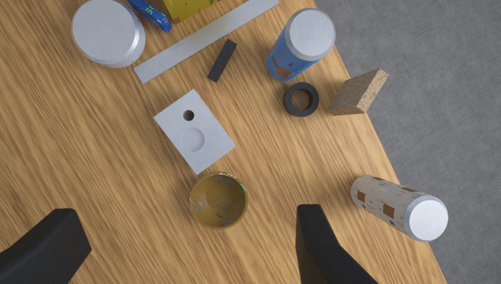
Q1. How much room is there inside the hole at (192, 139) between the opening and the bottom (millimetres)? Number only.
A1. 4

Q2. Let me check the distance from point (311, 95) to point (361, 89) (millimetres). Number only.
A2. 78

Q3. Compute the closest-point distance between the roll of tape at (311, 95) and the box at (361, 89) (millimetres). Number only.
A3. 20

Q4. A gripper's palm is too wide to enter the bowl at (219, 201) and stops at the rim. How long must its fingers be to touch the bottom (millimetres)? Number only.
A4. 29

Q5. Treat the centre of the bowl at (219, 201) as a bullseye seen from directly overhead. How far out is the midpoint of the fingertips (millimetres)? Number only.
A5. 66

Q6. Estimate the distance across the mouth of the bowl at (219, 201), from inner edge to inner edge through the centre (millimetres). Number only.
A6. 75

